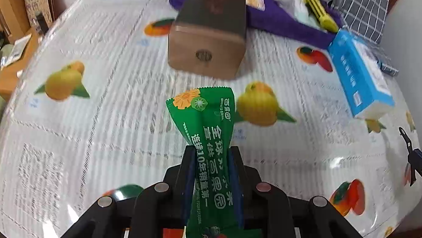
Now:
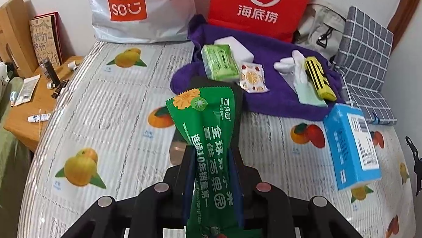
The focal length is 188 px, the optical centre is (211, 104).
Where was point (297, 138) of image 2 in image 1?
[304, 57]
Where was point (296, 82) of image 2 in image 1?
[297, 12]
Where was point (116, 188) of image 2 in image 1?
[102, 95]
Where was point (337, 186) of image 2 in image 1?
[351, 111]
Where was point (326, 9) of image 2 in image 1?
out of view
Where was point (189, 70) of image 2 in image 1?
out of view
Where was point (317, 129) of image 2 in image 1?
[323, 55]
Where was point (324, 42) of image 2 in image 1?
out of view
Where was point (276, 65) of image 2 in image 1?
out of view
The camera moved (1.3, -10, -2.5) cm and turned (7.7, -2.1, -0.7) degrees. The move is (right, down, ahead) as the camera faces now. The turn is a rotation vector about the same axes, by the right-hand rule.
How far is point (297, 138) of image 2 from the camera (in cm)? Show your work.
Match in image 1: (304, 57)
Lens distortion: too large to triangulate
Estimated depth ≈ 31.1 cm
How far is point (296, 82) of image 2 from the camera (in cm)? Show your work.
Match in image 1: (297, 12)
Lens distortion: too large to triangulate
Estimated depth ≈ 37.7 cm
